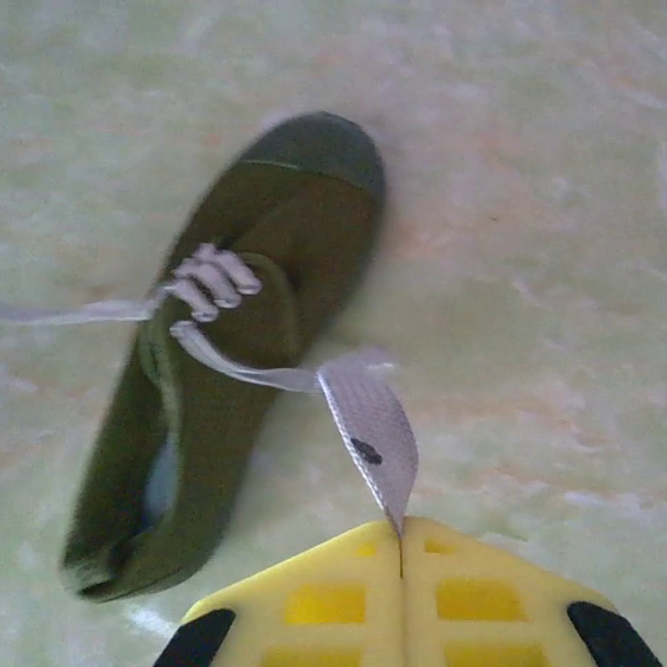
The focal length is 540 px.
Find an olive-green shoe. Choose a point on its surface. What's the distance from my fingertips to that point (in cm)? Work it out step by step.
Where the fingertips would meet: pixel (400, 546), depth: about 9.3 cm
Olive-green shoe: pixel (292, 214), depth: about 27.0 cm
Ahead = object depth - fingertip depth = 27.0 - 9.3 = 17.7 cm
Right of the fingertips: about -5.0 cm
Down from the fingertips: about -9.6 cm
Total distance = sqrt(ahead^2 + right^2 + down^2) = sqrt(17.7^2 + (-5.0)^2 + (-9.6)^2) = 20.7 cm
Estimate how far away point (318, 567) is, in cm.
7.4
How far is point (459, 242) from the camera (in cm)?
29.9
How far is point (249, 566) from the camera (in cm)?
27.7
